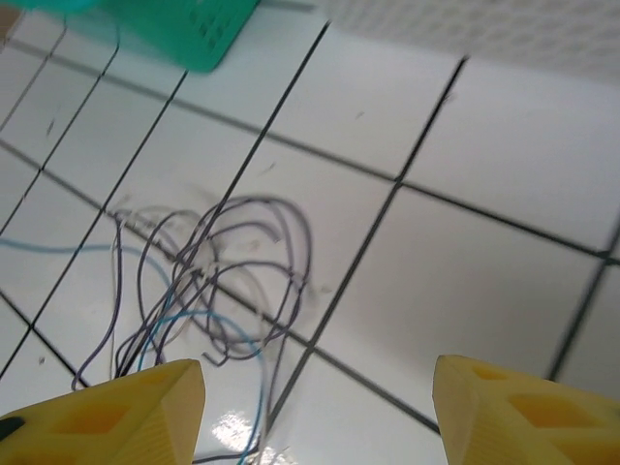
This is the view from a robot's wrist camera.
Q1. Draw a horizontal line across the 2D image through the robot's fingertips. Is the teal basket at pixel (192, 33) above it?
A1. Yes

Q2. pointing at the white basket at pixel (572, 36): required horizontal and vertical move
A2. Right: 10.6 centimeters and up: 7.6 centimeters

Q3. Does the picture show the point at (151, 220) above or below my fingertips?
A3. Above

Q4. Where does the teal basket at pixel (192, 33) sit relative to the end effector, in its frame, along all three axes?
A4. Left: 8.0 centimeters, up: 8.1 centimeters and forward: 21.6 centimeters

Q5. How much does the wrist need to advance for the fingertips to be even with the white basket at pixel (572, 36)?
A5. 11.0 centimeters

